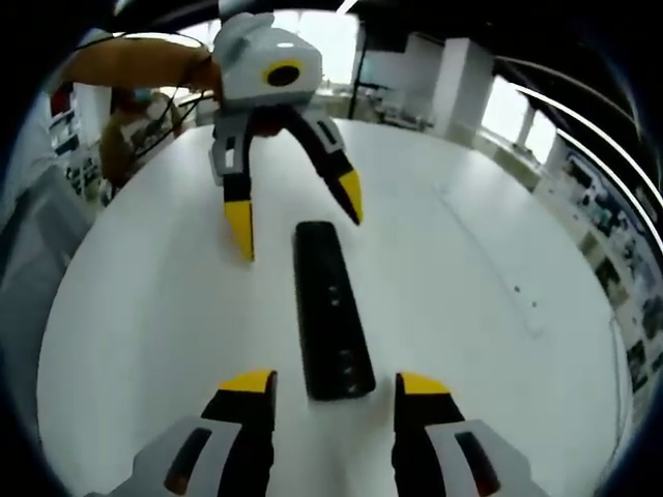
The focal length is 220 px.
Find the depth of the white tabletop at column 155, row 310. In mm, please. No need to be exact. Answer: 135
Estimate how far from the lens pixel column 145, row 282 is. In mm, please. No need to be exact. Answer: 149
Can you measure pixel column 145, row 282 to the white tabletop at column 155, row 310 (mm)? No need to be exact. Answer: 38
